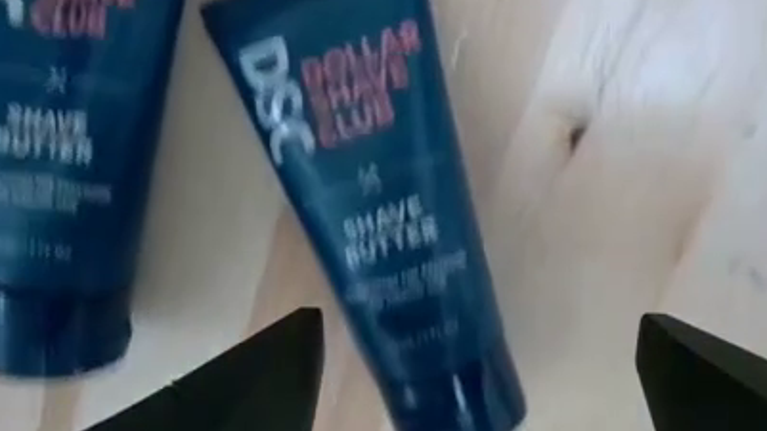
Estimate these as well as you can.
how far is the hand from the navy tube seen at column 322, row 35 at the finger tips
Measure in cm. No need to be exact. Answer: 6
